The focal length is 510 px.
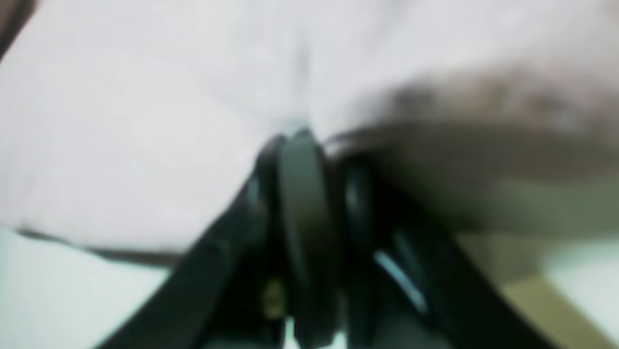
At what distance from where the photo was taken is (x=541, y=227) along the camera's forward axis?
9.2 cm

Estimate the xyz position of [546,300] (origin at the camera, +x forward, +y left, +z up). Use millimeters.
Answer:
(93, -45, -24)

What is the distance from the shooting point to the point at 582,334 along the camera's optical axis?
0.288 feet

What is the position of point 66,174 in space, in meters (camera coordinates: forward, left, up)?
(0.225, 0.104, -0.001)

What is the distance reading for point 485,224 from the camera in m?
0.099

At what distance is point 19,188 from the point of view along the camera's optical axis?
0.872ft

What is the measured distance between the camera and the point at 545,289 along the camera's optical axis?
0.305ft

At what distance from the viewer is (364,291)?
0.093 meters

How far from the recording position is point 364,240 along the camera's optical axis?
9.2 centimetres

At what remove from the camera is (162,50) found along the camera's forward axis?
0.191 metres

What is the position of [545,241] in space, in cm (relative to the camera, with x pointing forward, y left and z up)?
(9.2, -4.4, -1.2)

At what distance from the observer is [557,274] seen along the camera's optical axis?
92mm
